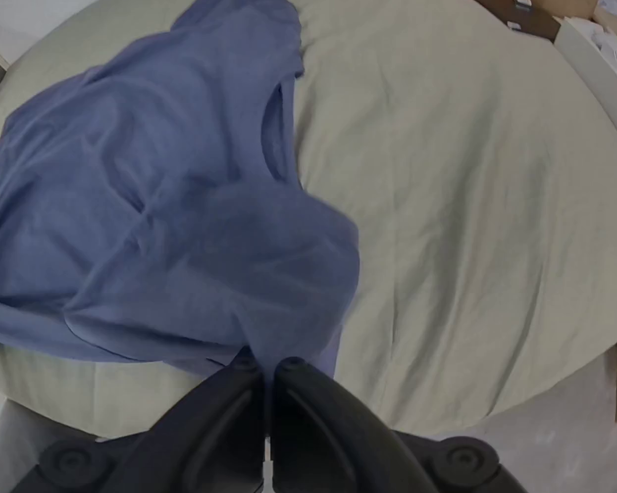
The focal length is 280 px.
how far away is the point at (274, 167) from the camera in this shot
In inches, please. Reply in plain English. The point at (274, 167) has a depth from the camera of 8.7 inches.
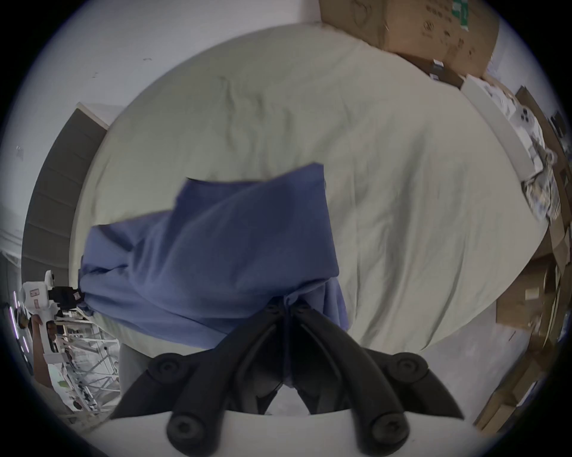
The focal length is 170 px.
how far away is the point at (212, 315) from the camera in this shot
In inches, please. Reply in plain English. The point at (212, 315) has a depth from the camera of 5.6 inches.
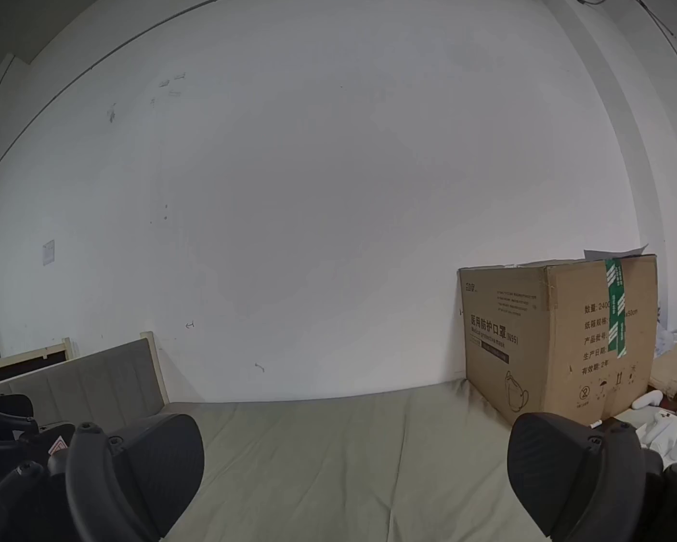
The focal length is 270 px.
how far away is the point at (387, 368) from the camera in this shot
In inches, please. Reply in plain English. The point at (387, 368) has a depth from the camera of 44.5 inches.
